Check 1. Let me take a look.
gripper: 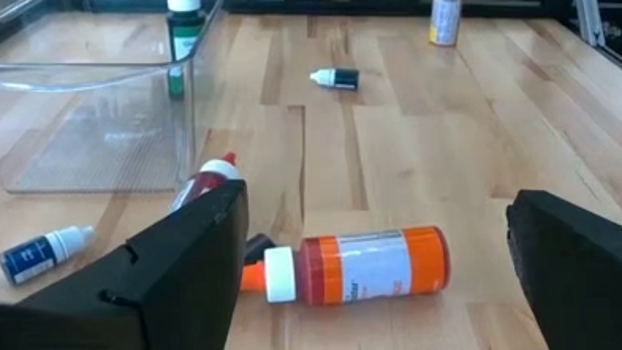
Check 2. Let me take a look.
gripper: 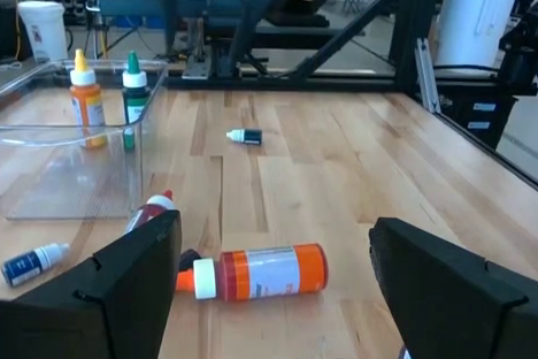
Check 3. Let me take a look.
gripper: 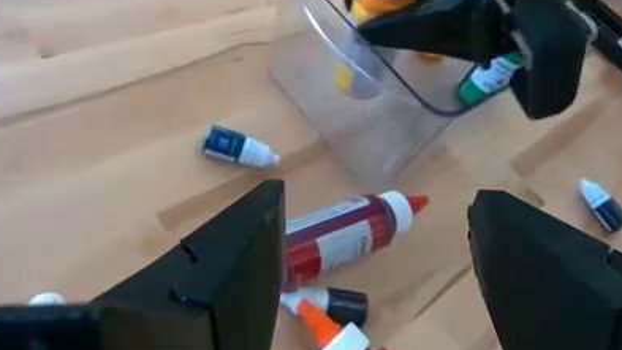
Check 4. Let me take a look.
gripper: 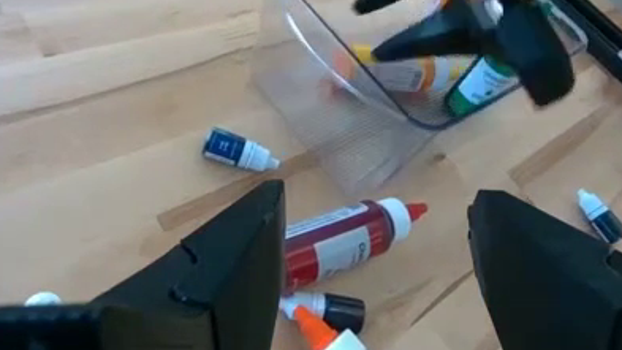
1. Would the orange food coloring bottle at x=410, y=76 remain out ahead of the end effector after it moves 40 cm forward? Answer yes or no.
No.
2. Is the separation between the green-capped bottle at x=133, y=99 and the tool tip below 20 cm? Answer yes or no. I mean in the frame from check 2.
No.
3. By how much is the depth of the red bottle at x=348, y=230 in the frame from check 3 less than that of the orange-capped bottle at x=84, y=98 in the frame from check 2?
8.2 cm.
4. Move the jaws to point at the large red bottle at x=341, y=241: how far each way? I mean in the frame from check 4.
0.8 cm left and 11.9 cm down.
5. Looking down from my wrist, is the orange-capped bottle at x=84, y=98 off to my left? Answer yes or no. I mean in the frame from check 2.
Yes.
